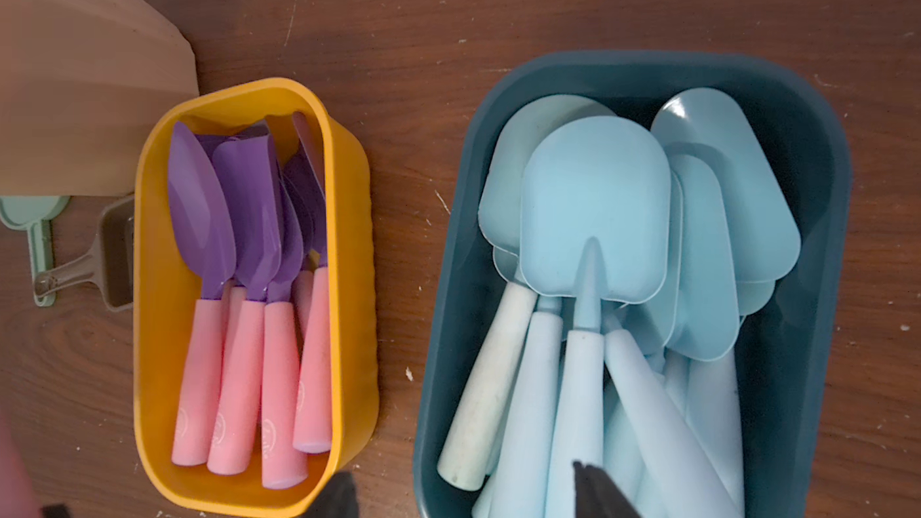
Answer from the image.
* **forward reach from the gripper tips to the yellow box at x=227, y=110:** 0.255 metres
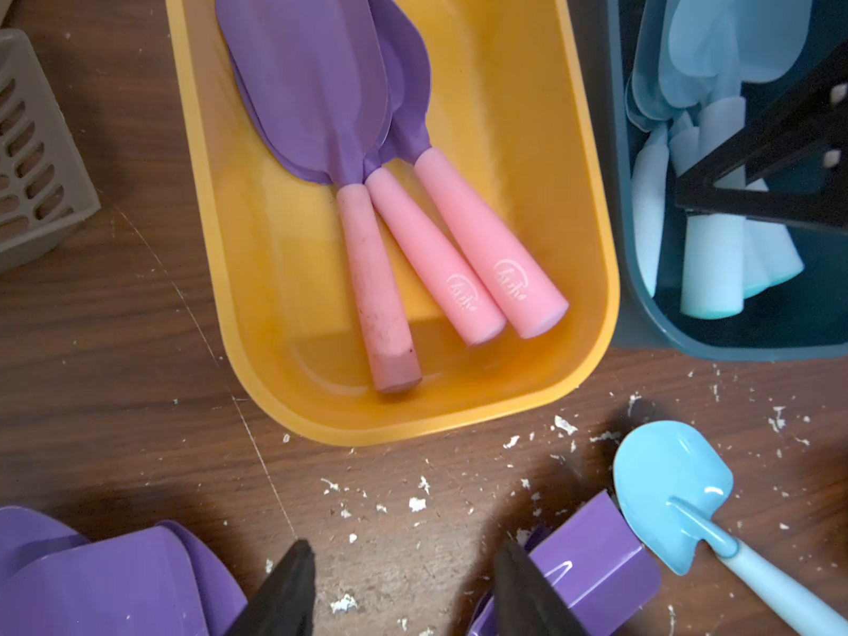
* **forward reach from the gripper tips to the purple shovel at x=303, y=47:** 0.167 metres
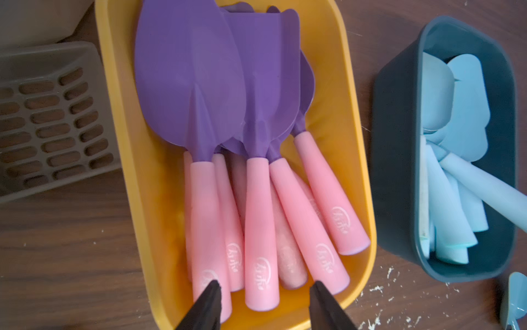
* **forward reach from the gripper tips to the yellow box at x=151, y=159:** 0.055 metres
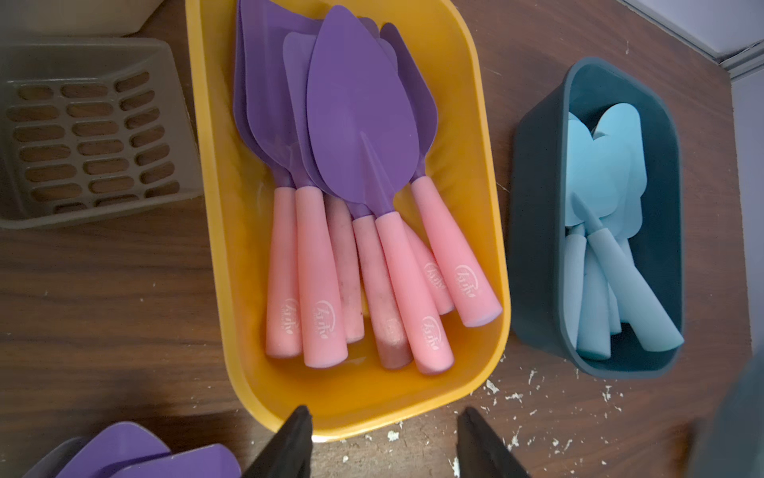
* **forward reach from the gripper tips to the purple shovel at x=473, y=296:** 0.075 metres
